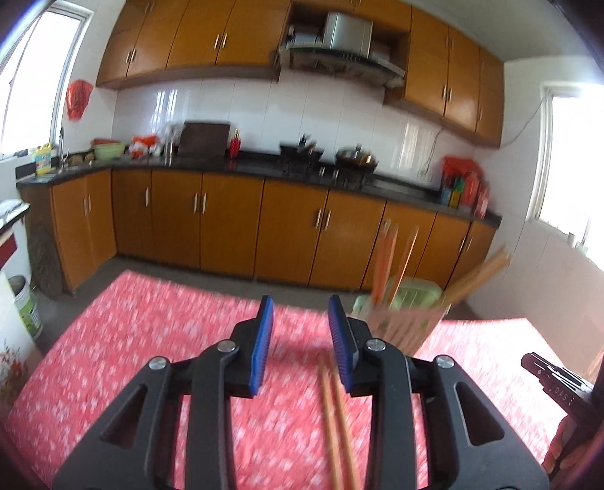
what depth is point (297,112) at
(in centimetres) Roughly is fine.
161 cm.
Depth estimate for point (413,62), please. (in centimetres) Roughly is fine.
113 cm.
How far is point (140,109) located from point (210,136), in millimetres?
862 mm.
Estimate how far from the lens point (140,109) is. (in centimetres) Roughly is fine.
147 cm.
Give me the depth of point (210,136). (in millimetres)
1590 mm.
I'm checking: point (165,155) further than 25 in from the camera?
Yes.
